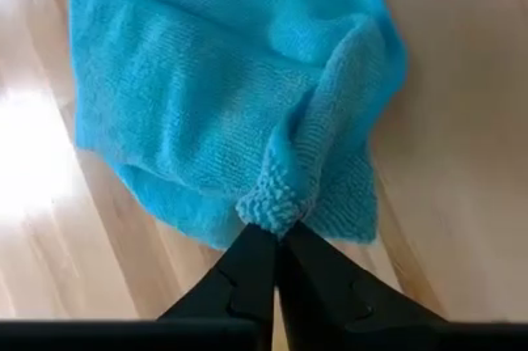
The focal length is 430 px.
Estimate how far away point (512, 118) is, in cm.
18.2
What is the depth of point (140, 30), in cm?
19.6
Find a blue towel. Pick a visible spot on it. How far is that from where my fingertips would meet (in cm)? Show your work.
Where the fingertips would meet: at (282, 238), depth ≈ 11.0 cm
Blue towel: at (237, 54), depth ≈ 18.7 cm
Ahead = object depth − fingertip depth = 18.7 − 11.0 = 7.7 cm
Right of the fingertips ≈ -1.2 cm
Down from the fingertips ≈ -6.7 cm
Total distance = √(ahead² + right² + down²) = √(7.7² + (-1.2)² + (-6.7)²) = 10.3 cm
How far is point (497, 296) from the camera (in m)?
0.197
